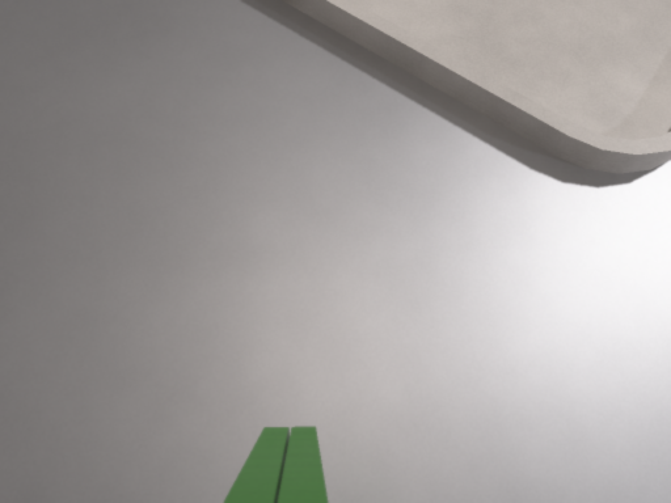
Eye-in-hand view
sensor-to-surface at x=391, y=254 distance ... 19.0 cm
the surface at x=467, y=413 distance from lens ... 17.1 cm
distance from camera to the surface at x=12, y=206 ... 18.9 cm
